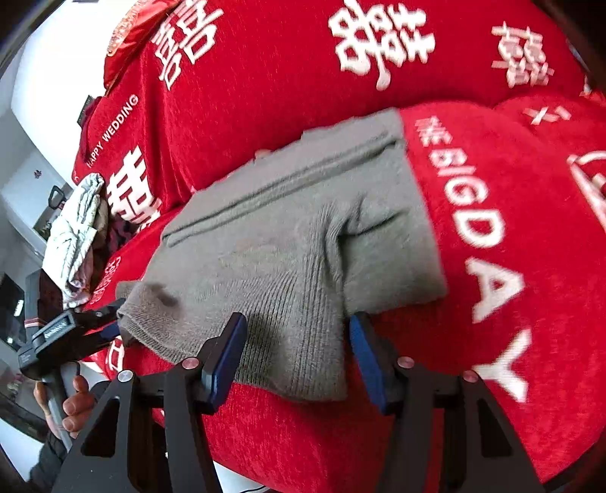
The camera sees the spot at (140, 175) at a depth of 22.8 inches.
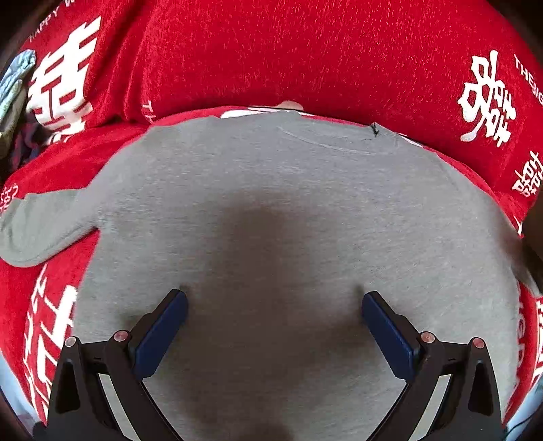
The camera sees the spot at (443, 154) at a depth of 10.4 inches.
